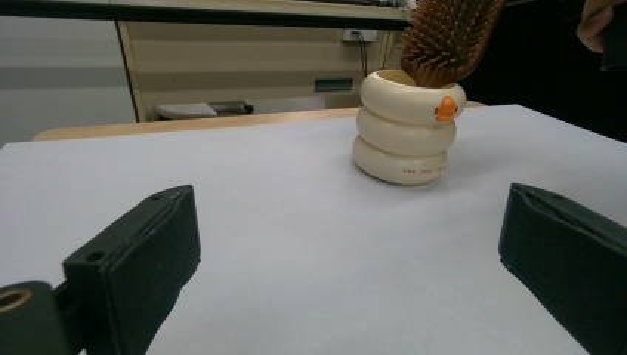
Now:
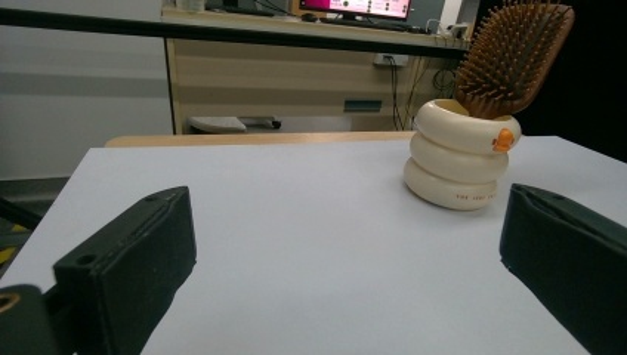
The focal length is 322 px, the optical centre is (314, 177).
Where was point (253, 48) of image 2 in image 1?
[214, 29]
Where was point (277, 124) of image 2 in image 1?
[249, 109]
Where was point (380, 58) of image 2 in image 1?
[348, 34]
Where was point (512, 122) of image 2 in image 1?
[456, 89]
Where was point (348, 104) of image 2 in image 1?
[318, 83]
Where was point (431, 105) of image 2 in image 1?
[374, 76]
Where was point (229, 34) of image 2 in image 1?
[184, 15]
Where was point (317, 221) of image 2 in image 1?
[255, 207]
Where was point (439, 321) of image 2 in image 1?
[373, 305]
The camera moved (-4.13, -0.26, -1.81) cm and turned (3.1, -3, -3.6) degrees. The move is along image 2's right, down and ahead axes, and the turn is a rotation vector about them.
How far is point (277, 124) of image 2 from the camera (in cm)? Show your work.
Match in image 1: (249, 109)
Lens distortion: small
Without the rotation = (249, 109) rotated by (-3.1, 3, 3.6) degrees = (271, 124)
Parallax in x = 271 - 277 = -6 px, too small to triangulate
Depth ≈ 215.9 cm
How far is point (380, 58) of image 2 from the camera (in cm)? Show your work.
Match in image 1: (348, 34)
Lens distortion: small
Without the rotation = (348, 34) rotated by (-3.1, 3, 3.6) degrees = (372, 56)
Parallax in x = 372 - 380 = -8 px, too small to triangulate
Depth ≈ 154.3 cm
